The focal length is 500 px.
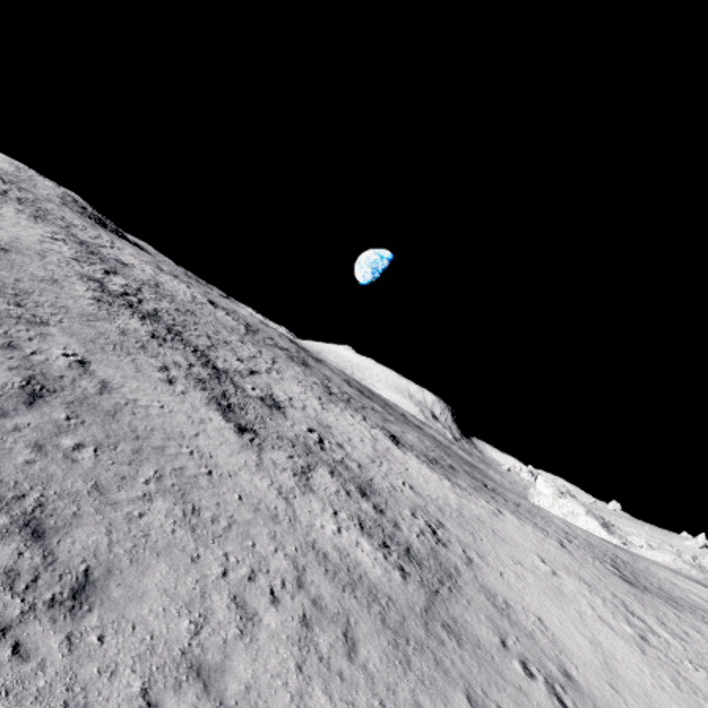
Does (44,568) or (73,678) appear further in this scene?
(44,568)

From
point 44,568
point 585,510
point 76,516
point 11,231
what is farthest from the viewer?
point 585,510

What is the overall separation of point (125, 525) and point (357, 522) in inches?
348

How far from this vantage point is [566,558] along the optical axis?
92.7ft

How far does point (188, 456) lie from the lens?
15996mm

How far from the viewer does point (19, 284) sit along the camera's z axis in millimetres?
22973

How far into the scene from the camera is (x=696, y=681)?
725 inches

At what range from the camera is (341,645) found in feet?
35.8

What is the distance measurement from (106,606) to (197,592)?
1931 millimetres

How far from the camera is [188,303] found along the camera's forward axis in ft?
160

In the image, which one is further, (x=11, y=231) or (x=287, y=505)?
(x=11, y=231)

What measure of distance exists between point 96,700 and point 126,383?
43.1 ft

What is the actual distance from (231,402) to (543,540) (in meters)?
21.3

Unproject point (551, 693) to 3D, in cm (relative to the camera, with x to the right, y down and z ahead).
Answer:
(569, 982, 1319)

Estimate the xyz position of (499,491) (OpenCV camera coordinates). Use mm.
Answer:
(13565, 12926, 44774)

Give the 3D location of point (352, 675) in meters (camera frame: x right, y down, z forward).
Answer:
(-0.02, 6.92, 10.18)

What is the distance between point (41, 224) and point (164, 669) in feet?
142

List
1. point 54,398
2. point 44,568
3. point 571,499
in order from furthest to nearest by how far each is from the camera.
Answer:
point 571,499
point 54,398
point 44,568

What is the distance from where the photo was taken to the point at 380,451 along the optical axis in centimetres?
3197

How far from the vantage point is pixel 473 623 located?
49.0 ft

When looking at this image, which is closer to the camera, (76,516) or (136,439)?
(76,516)

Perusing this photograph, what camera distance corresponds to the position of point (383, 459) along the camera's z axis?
3009 cm

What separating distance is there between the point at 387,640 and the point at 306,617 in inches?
89.4
